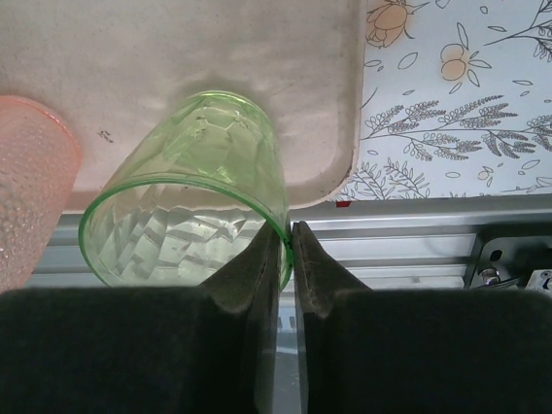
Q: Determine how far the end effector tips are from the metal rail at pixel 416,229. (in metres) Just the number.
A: 0.119
